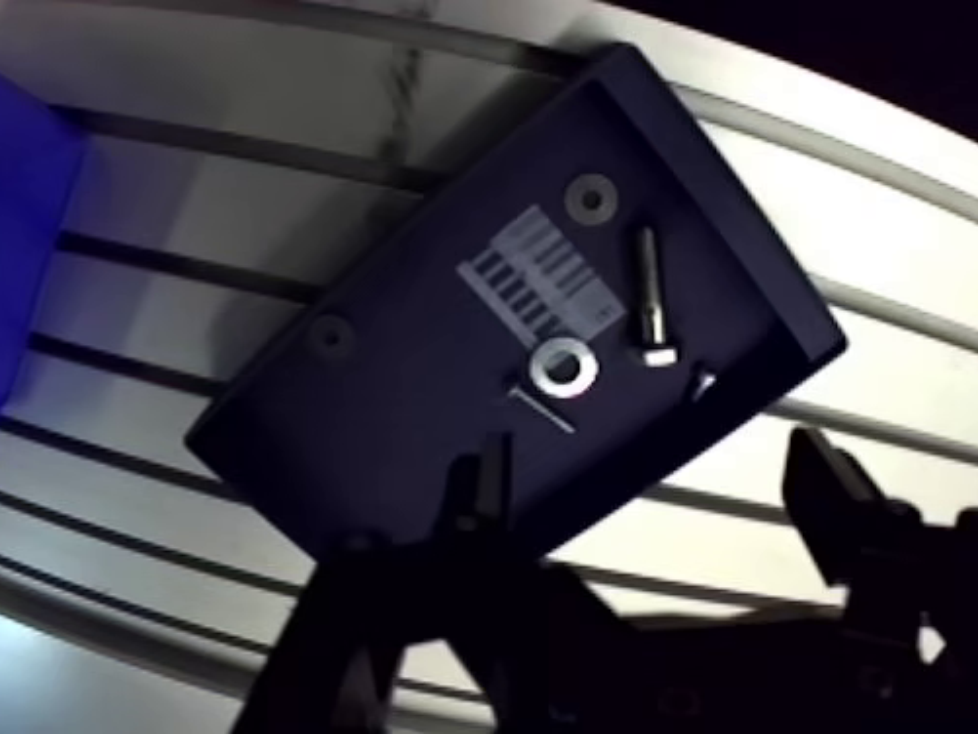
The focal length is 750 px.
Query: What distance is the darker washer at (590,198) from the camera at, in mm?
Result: I'd say 242 millimetres.
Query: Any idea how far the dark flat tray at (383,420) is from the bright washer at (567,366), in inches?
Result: My estimate is 2.9 inches.
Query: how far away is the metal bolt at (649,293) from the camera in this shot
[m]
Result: 0.246 metres from the camera.
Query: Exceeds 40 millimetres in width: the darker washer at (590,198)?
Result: No
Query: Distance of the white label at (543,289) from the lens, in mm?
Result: About 256 millimetres.
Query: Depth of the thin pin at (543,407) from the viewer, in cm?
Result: Roughly 27.3 centimetres from the viewpoint.
